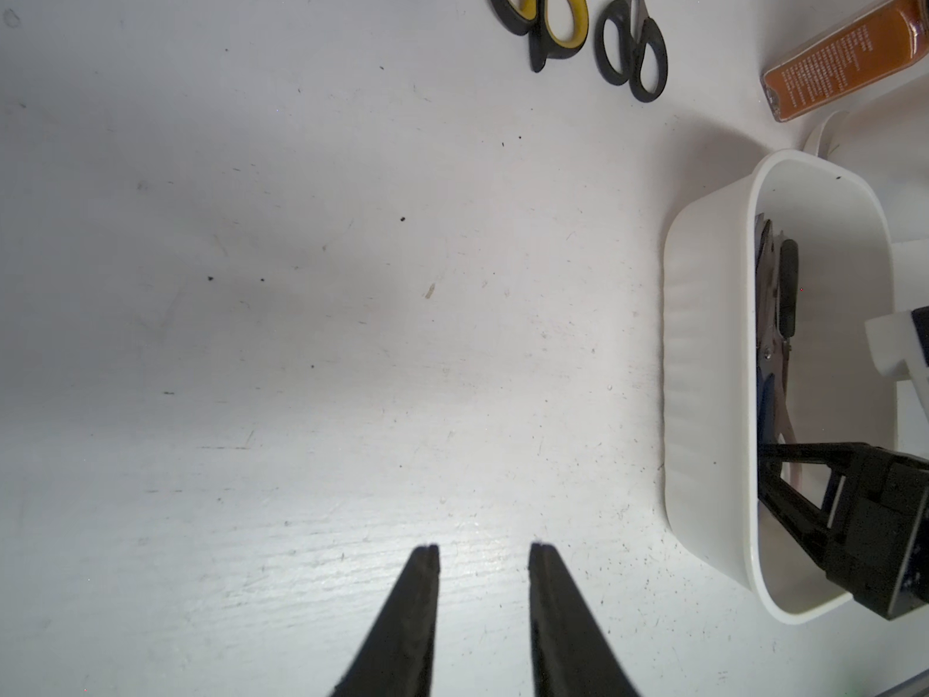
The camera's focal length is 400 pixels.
The arm's lateral step to align the jaws with the box near <705, 370> is 13 centimetres right.
Along the gripper's pointing direction, the box near <705, 370> lies ahead of the fingertips by 13 centimetres.
